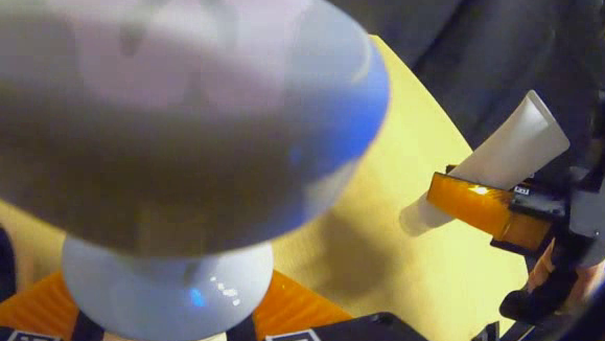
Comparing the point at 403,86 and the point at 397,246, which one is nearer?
the point at 397,246

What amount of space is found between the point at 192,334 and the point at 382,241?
323mm

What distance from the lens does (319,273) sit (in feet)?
1.06

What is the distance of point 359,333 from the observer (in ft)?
0.30

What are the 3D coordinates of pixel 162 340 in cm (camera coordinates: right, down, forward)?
(-3.5, 6.1, 8.6)

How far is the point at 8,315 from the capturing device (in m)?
0.07

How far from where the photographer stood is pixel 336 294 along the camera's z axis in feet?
1.04

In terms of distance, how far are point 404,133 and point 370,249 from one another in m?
0.24

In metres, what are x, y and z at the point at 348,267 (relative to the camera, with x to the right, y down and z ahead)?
(0.056, 0.115, 0.343)

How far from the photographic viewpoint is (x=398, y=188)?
1.471 feet

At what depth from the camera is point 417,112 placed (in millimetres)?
586

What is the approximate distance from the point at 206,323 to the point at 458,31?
0.93 m

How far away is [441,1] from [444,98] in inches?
12.44

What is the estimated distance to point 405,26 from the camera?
69.3 cm

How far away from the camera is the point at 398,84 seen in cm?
61.4
